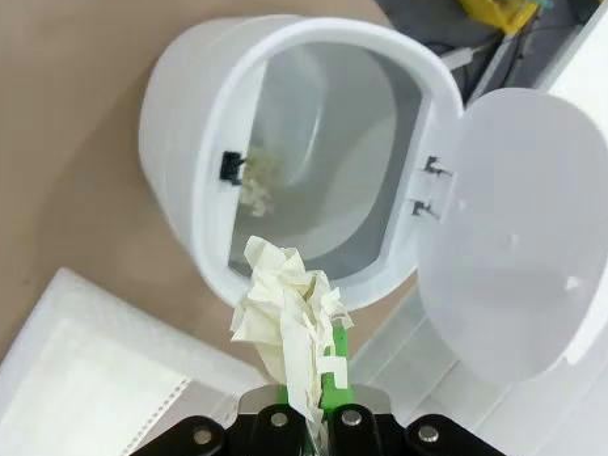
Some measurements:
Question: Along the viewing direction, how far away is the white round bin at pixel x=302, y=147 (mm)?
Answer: 330

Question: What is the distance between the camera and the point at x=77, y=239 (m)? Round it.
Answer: 0.29

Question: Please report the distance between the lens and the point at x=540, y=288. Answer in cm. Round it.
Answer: 15

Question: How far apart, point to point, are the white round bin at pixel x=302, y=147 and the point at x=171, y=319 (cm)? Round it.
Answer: 16

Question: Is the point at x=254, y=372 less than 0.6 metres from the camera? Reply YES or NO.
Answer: YES

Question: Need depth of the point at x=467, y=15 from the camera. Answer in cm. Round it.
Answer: 145

